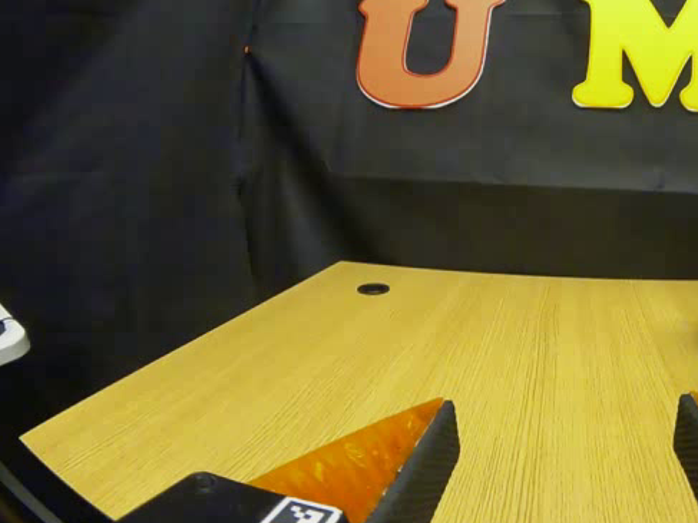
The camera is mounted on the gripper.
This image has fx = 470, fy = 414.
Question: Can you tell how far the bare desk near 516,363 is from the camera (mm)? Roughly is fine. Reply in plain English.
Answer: It's roughly 448 mm from the lens.

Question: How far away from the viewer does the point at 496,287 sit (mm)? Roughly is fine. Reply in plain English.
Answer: Approximately 702 mm.

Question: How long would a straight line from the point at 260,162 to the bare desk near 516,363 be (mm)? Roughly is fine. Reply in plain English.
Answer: Roughly 702 mm in a straight line.

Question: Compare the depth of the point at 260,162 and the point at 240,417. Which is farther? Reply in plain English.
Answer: The point at 260,162 is the farther one.

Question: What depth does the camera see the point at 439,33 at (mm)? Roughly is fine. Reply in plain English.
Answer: 749 mm or so.

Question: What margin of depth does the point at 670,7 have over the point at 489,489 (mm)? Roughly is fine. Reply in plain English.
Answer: That's about 255 mm.

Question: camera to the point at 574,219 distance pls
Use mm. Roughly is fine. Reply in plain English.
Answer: The depth is 698 mm.

